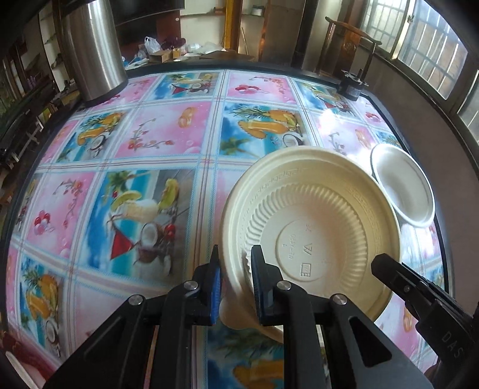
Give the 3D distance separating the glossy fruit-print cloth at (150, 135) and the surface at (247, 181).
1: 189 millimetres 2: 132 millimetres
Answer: 1: 189 millimetres
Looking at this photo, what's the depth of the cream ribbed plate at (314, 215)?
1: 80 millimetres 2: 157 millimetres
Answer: 2: 157 millimetres
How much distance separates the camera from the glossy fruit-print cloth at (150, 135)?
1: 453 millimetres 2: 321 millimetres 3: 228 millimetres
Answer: 3: 228 millimetres
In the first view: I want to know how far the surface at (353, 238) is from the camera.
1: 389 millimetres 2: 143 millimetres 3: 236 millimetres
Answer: 2: 143 millimetres
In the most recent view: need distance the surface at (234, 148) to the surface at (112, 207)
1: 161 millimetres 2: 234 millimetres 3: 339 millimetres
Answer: 1: 161 millimetres
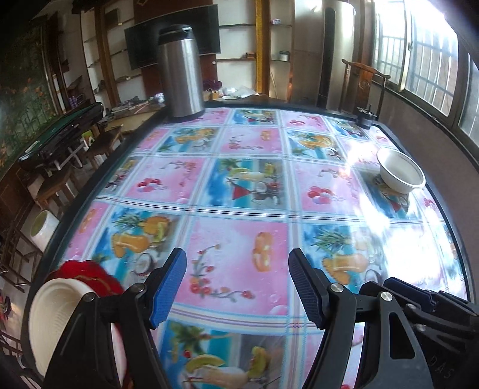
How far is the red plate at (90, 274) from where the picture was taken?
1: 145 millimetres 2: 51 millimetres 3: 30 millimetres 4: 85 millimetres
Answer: 1: 145 millimetres
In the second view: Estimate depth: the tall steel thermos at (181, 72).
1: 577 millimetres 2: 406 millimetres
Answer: 2: 406 millimetres
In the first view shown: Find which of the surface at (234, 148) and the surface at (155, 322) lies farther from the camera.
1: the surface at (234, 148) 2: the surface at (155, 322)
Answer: 1: the surface at (234, 148)
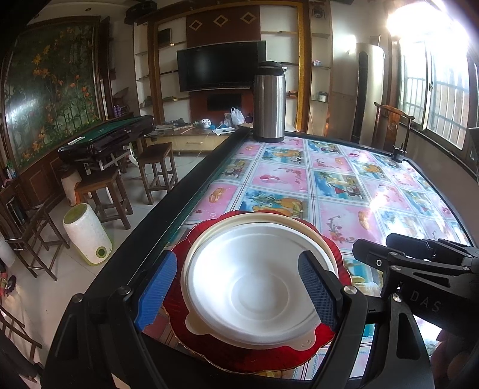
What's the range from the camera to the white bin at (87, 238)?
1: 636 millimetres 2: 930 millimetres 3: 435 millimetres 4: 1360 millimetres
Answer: 2: 930 millimetres
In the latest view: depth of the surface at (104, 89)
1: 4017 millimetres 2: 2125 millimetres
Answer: 2: 2125 millimetres
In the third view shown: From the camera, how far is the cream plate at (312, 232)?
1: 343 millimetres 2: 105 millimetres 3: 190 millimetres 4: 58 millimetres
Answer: 3: 190 millimetres
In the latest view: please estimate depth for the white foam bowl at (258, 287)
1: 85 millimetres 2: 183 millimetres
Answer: 2: 183 millimetres
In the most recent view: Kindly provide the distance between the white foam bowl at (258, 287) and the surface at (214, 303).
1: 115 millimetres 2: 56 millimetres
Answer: 2: 56 millimetres
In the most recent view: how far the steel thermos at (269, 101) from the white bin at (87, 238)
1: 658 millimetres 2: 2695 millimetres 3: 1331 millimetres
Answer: 3: 1331 millimetres
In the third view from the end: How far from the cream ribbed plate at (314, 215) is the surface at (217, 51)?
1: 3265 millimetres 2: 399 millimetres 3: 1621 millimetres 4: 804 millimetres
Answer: 3: 1621 millimetres
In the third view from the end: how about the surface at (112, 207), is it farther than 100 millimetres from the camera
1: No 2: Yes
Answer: 2: Yes
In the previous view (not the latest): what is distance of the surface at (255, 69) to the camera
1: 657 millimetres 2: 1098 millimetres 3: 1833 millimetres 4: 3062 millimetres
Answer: 3: 1833 millimetres
